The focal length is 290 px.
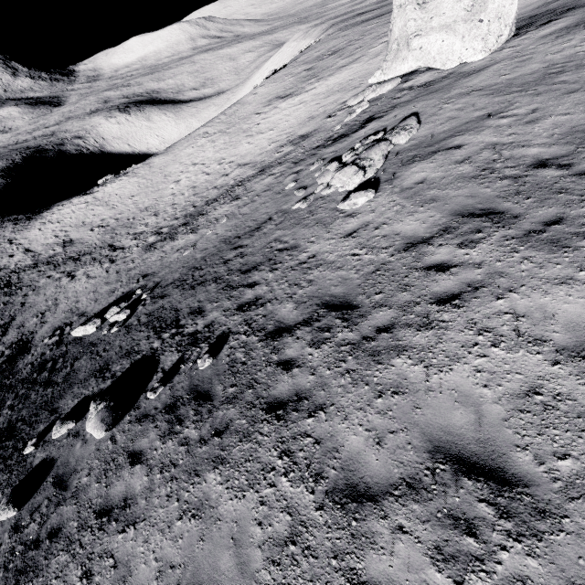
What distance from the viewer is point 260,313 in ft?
28.8

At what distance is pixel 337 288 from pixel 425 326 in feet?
8.72

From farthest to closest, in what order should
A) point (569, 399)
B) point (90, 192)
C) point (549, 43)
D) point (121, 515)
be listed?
point (90, 192) > point (549, 43) > point (121, 515) > point (569, 399)

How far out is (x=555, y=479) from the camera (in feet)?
11.7

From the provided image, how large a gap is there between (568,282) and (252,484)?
653cm

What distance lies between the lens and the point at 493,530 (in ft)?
11.4

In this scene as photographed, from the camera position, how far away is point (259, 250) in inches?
477

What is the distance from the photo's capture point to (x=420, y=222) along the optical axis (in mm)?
8055

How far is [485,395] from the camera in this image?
14.8 feet

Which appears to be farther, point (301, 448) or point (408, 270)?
point (408, 270)

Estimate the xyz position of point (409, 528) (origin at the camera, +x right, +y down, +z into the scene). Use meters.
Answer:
(1.53, 3.08, 3.81)

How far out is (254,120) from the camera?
34.1 metres

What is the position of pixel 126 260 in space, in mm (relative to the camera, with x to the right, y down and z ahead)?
(-13480, -2636, 23766)

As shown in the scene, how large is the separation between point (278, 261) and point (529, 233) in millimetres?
7022

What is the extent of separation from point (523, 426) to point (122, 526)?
23.5ft

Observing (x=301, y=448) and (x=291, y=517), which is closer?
(x=291, y=517)

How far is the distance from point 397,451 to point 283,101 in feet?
123

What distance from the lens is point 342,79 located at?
2745cm

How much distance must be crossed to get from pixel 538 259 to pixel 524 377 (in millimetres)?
2593

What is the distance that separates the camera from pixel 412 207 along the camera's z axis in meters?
8.62

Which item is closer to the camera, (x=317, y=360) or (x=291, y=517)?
(x=291, y=517)

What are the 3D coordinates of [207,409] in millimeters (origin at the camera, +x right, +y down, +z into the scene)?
(-1997, 2775, 6910)

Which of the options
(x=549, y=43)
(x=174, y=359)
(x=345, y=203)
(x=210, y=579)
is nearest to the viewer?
(x=210, y=579)
